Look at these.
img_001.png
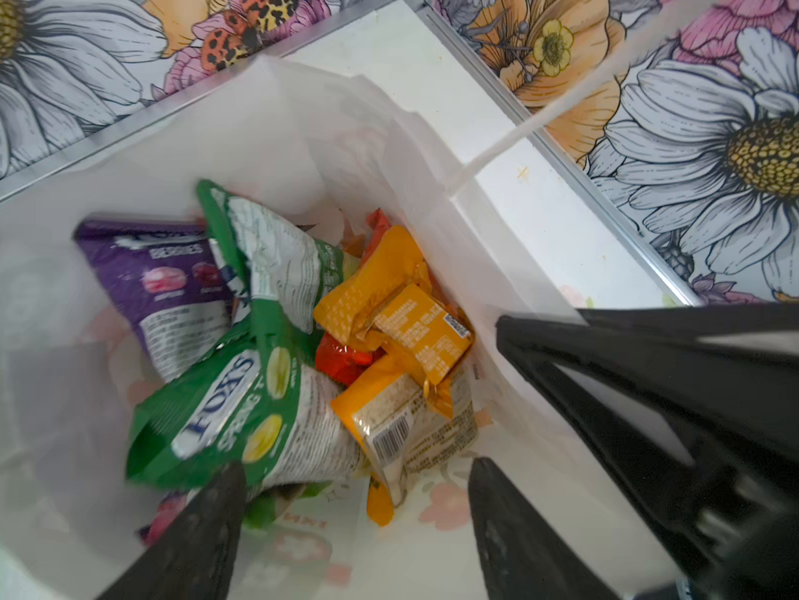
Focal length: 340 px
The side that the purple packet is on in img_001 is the left.
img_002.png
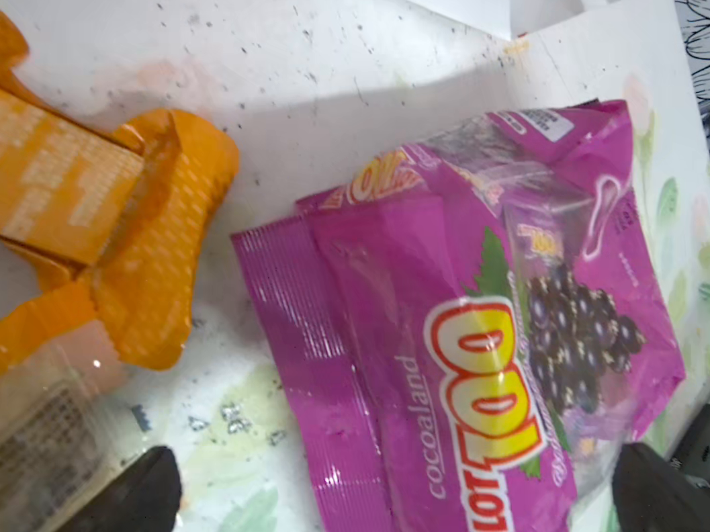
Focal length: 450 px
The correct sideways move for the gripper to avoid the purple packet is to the left.
